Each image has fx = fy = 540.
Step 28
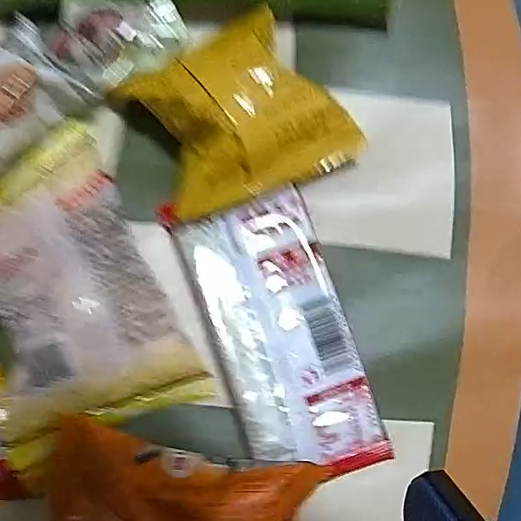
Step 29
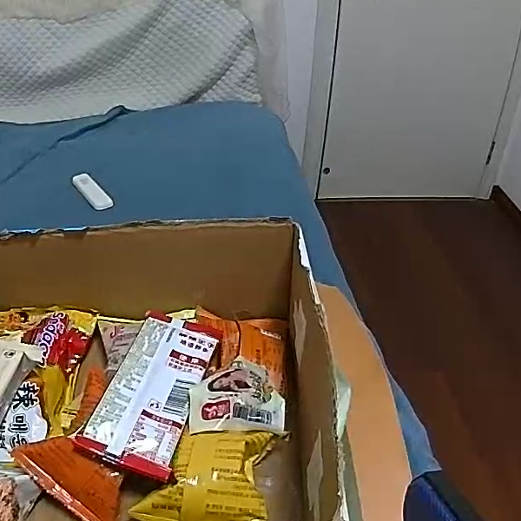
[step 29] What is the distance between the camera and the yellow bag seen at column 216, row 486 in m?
0.297 m
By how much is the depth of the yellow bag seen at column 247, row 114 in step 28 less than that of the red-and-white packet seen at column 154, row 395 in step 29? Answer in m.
0.149 m
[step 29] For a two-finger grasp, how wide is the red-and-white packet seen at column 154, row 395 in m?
0.053 m
